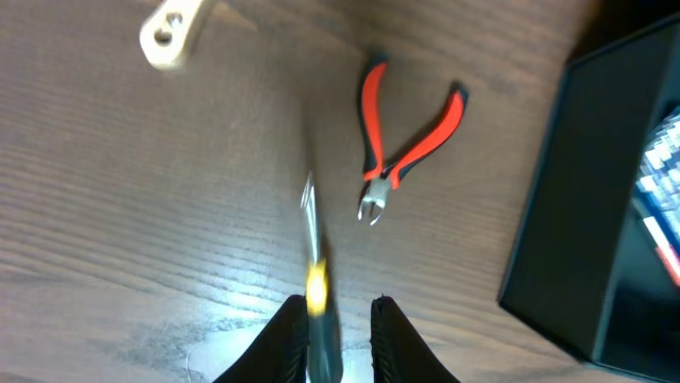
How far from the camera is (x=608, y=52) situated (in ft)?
0.680

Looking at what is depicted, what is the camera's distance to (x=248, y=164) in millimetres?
225

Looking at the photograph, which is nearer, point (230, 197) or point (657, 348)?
point (230, 197)

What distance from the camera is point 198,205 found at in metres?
0.222

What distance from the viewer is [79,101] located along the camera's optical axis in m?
0.213

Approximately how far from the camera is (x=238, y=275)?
0.224 m

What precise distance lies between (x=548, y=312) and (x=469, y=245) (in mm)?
62

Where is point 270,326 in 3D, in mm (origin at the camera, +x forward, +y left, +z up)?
(74, 15, -29)

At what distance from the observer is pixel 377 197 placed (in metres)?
0.223

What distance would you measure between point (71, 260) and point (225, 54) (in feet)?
0.532

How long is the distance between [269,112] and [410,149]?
96mm

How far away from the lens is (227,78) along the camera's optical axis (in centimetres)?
22.3

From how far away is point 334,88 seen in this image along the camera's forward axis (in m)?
0.230

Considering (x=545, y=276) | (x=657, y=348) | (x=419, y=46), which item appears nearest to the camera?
(x=545, y=276)

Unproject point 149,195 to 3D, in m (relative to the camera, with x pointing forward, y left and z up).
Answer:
(0.219, 0.123, -0.002)

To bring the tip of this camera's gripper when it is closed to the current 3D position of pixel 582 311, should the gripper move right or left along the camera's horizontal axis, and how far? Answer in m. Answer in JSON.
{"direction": "right", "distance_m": 0.125}

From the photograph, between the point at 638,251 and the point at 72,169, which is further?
the point at 638,251

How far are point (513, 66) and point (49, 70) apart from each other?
0.305m

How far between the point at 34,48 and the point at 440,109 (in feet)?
0.853

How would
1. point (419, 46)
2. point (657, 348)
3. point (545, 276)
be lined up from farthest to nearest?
1. point (657, 348)
2. point (419, 46)
3. point (545, 276)

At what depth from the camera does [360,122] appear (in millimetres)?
230

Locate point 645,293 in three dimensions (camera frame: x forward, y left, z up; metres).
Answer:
(0.255, -0.226, -0.075)

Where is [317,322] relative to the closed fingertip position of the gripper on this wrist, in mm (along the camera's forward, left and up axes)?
(133, 16, -53)

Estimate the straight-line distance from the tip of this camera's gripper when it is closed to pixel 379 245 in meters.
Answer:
0.141

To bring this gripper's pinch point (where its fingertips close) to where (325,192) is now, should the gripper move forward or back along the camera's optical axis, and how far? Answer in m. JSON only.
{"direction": "forward", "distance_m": 0.135}

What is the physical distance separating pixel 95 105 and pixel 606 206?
302 millimetres

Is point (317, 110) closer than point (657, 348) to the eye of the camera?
Yes
